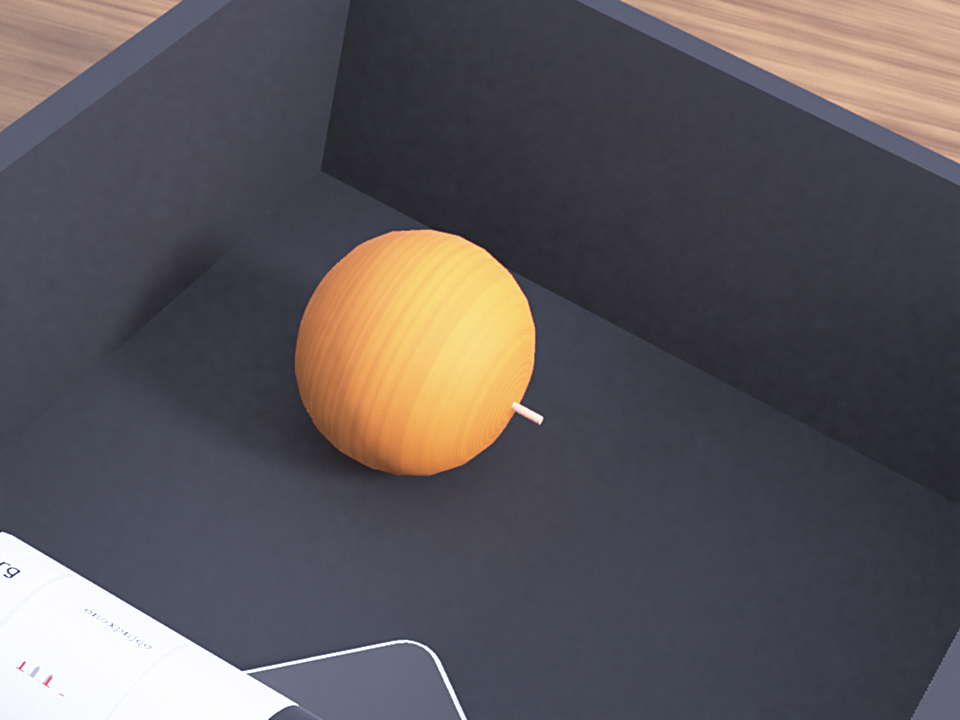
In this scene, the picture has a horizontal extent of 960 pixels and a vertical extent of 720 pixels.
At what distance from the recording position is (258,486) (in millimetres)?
677

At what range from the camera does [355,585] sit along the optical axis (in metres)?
0.656

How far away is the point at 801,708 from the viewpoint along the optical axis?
65.4 cm

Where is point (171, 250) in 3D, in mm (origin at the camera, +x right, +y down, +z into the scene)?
(-102, -36, 709)

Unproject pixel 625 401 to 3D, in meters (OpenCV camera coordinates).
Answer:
(0.050, 0.014, 0.736)

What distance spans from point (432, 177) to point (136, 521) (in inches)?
7.15

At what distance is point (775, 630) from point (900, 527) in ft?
0.230

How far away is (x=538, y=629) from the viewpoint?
2.155 ft

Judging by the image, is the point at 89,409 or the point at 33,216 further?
the point at 89,409

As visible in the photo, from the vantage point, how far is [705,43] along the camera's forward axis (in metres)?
0.691

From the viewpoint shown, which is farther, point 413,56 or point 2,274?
point 413,56

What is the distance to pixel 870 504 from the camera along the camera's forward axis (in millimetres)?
722

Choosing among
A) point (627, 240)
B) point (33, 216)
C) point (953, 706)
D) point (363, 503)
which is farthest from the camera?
point (627, 240)

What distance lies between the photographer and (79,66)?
816 millimetres

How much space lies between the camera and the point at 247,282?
74.3 cm

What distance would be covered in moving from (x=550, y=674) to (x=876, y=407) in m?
0.158

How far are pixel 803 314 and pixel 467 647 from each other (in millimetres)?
167

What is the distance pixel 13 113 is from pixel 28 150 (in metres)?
0.206

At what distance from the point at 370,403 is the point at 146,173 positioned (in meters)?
0.102

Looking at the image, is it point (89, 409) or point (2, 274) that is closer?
point (2, 274)

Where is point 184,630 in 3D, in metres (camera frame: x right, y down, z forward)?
(-0.087, 0.079, 0.631)

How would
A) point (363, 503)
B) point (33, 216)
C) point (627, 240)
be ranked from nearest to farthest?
point (33, 216) < point (363, 503) < point (627, 240)

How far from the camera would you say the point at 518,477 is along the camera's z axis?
70.1 cm
